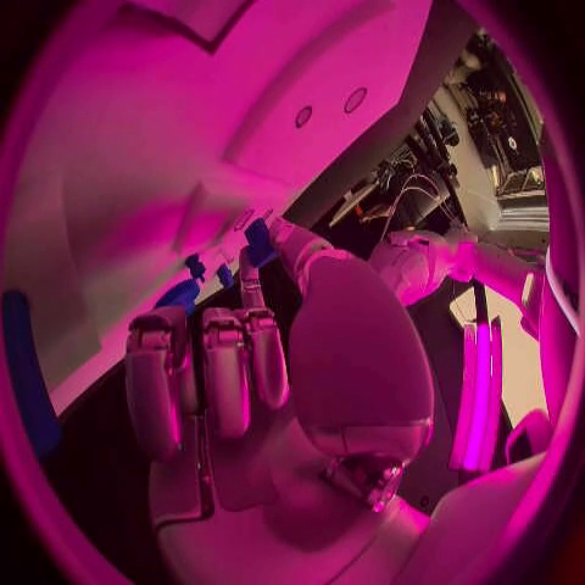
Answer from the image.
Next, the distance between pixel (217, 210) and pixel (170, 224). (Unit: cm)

About 3.4cm.

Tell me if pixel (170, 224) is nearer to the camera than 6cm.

No.

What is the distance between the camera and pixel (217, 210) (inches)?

About 4.1in.

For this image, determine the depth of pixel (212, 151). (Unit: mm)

About 63mm.

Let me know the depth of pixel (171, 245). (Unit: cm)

About 9.5cm.

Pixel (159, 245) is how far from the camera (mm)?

About 83mm.

